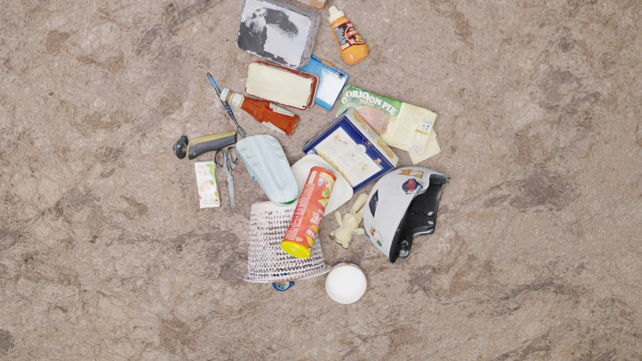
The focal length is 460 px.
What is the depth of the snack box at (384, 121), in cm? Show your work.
Edge pixels: (338, 106), (429, 133)
Real span ≈ 24.1 cm
Span in the image = √((429 − 338)² + (133 − 106)²) = 95 px
Depth = focal length × real span ÷ span in the image = 460 × 24.1 ÷ 95 = 116.7 cm
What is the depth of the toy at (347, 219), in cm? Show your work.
Edge pixels: (367, 193), (344, 248)
Real span ≈ 15.9 cm
Span in the image = √((367 − 344)² + (248 − 193)²) = 60 px
Depth = focal length × real span ÷ span in the image = 460 × 15.9 ÷ 60 = 121.9 cm
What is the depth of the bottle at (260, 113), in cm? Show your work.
Edge pixels: (221, 91), (296, 127)
Real span ≈ 21.3 cm
Span in the image = √((296 − 221)² + (127 − 91)²) = 83 px
Depth = focal length × real span ÷ span in the image = 460 × 21.3 ÷ 83 = 118.0 cm
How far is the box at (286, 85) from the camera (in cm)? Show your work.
Edge pixels: (247, 75), (315, 94)
Real span ≈ 17.4 cm
Span in the image = √((315 − 247)² + (94 − 75)²) = 71 px
Depth = focal length × real span ÷ span in the image = 460 × 17.4 ÷ 71 = 112.7 cm
